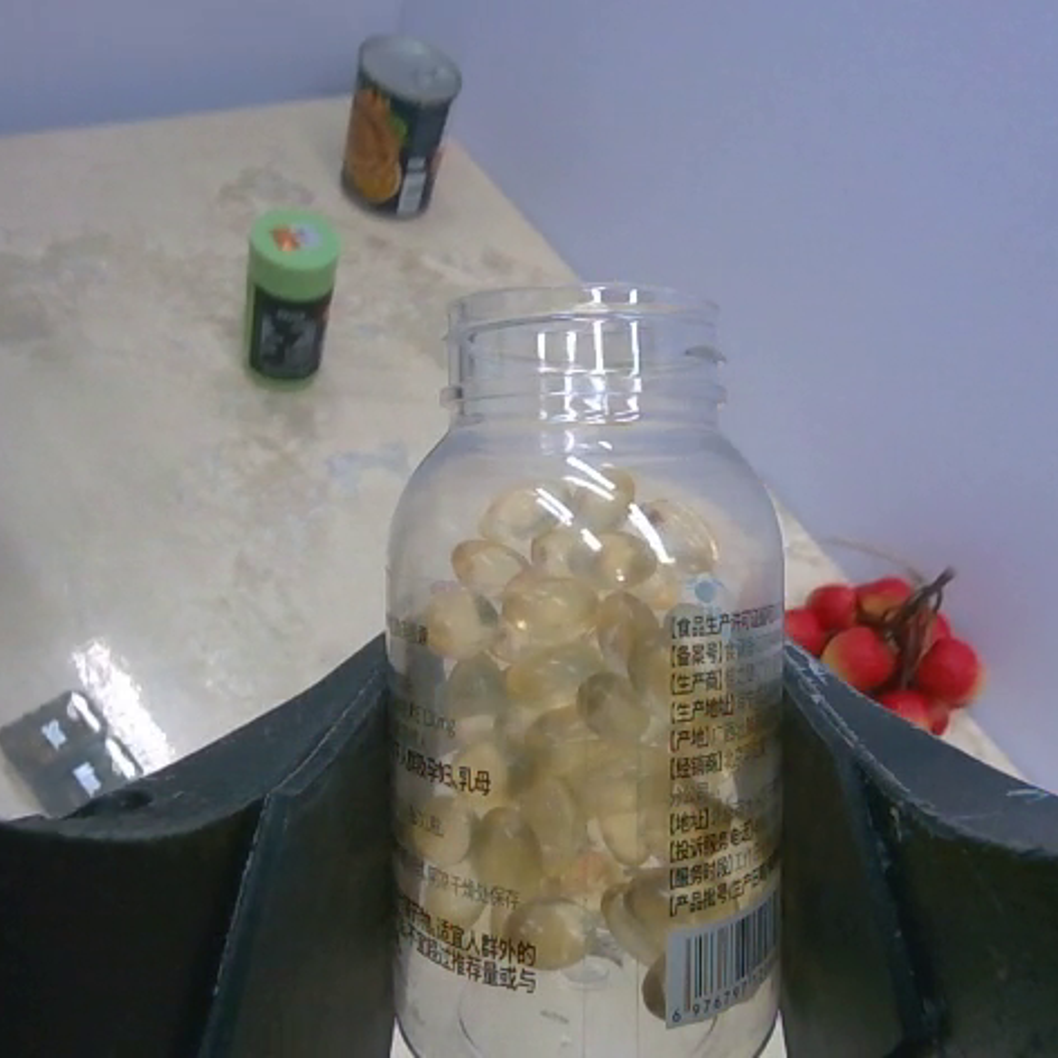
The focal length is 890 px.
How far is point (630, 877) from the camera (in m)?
0.093
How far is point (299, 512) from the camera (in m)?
0.529
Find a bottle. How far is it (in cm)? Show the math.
Location: (586, 543)
Edges: (393, 671), (778, 671)
Span in pixels = 778 - 393 = 385 px
Physical span ≈ 4.5 cm
Depth = focal length * physical span / span in pixels = 890 * 4.5 / 385 = 10.4 cm
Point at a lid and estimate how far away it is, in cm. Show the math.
Location: (406, 66)
Edges: (362, 45), (456, 92)
Span in pixels = sqrt((456 - 362)^2 + (92 - 45)^2) = 105 px
Physical span ≈ 7.3 cm
Depth = focal length * physical span / span in pixels = 890 * 7.3 / 105 = 61.9 cm
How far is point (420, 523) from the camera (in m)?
0.102
